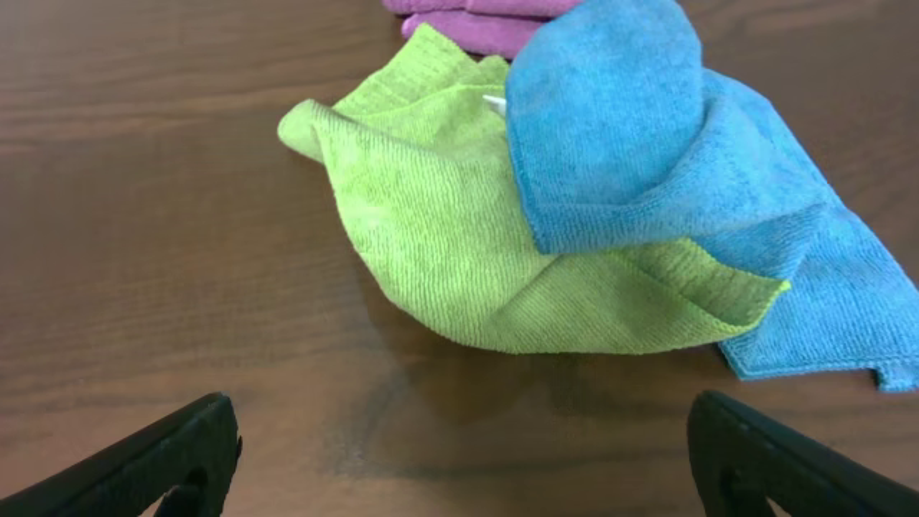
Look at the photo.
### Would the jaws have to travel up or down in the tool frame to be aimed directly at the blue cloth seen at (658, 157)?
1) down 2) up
2)

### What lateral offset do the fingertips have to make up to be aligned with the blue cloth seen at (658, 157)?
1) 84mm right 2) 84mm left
1)

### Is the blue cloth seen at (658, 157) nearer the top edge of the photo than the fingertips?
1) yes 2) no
1)

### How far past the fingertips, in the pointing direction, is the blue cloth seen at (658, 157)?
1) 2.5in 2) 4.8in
2)

